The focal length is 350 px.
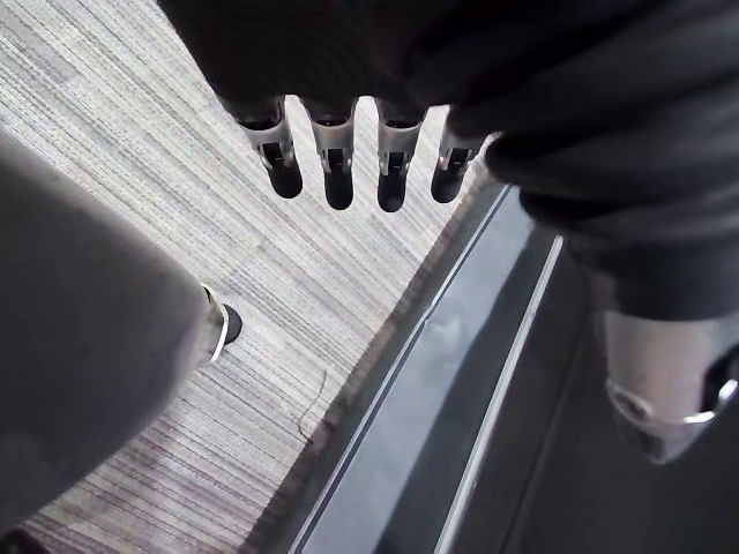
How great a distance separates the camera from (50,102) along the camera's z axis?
441 mm

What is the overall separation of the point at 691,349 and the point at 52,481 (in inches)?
7.31

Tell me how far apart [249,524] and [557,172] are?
1.957ft

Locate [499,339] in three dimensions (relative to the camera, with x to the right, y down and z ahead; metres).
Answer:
(0.207, 0.092, 0.610)

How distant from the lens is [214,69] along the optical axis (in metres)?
0.076

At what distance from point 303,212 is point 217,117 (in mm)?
189

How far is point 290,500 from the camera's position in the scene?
514 mm

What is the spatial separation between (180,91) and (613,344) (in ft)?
2.081

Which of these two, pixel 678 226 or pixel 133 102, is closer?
pixel 678 226

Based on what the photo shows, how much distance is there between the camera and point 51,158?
43.7 cm

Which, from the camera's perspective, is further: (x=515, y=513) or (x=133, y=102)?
(x=515, y=513)

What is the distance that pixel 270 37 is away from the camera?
0.066 meters

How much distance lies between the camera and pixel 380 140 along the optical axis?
0.470 ft

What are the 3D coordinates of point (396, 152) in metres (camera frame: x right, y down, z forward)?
(0.006, -0.053, 0.140)

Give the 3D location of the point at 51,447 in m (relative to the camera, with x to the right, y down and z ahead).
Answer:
(-0.103, 0.050, 0.108)

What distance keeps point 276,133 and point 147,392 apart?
11.9cm

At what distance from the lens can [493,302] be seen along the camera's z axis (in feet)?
2.034

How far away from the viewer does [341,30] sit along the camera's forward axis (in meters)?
0.063

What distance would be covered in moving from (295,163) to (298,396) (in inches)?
18.89

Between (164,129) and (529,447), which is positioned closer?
(164,129)

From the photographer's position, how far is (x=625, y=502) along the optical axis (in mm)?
502

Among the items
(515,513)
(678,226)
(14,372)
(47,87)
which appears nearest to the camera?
(678,226)

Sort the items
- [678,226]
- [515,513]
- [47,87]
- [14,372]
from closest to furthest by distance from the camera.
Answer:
[678,226] → [14,372] → [47,87] → [515,513]
